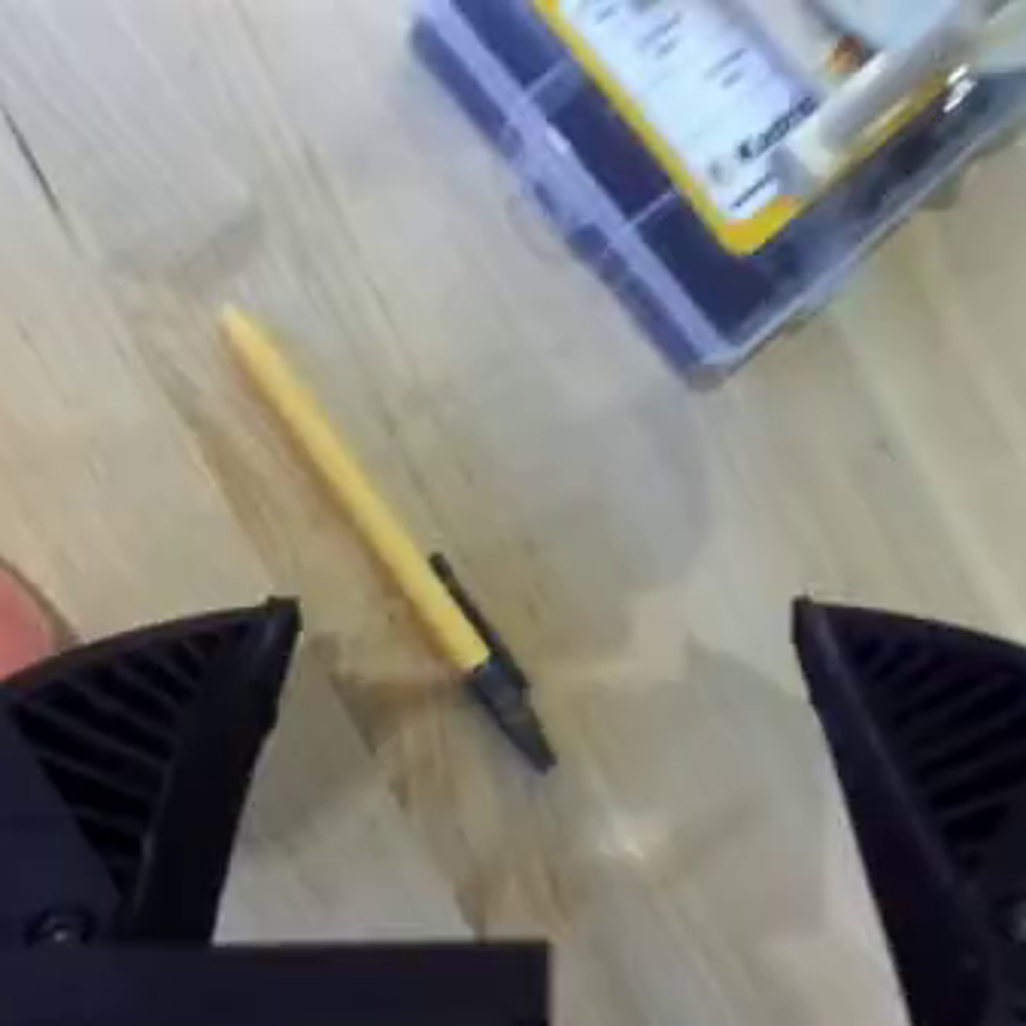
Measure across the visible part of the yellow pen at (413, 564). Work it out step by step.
Physical size ≈ 14.6 cm
Opposite edges: (235, 308), (552, 765)
Size in the image = √((552 - 235)² + (765 - 308)²) = 556 px
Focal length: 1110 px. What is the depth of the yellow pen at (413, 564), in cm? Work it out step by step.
Distance = focal length · physical size / size in the image = 1110 · 14.6 / 556 = 29.1 cm
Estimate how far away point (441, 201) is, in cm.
31.2
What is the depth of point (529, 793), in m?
0.300
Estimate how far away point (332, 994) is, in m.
0.108
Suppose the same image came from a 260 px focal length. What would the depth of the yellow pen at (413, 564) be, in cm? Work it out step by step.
Distance = focal length · physical size / size in the image = 260 · 14.6 / 556 = 6.8 cm
